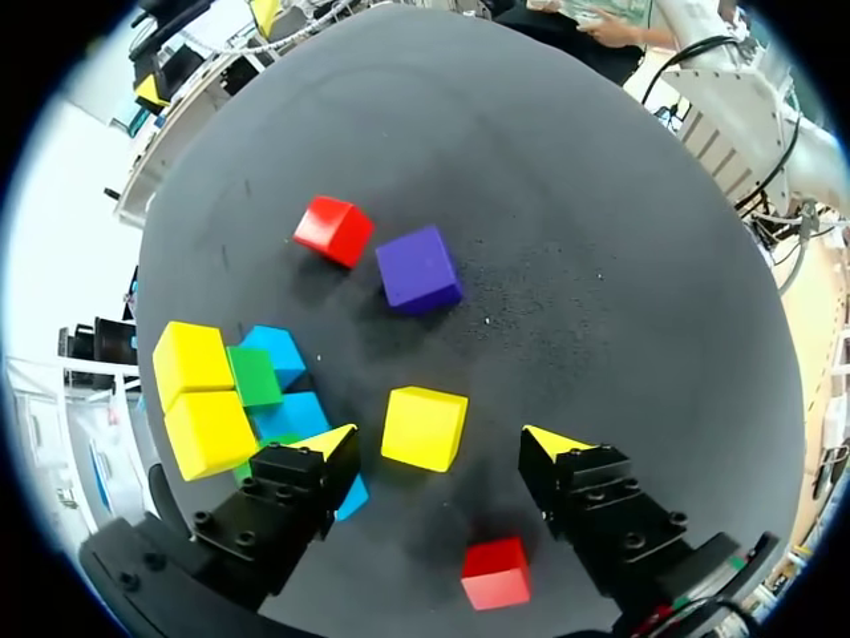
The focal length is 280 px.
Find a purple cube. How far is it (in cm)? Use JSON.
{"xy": [419, 269], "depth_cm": 12.1}
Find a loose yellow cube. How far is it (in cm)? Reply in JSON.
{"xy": [424, 428], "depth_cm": 11.1}
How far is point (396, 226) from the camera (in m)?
0.160
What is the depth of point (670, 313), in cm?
11.9
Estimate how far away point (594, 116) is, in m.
0.143
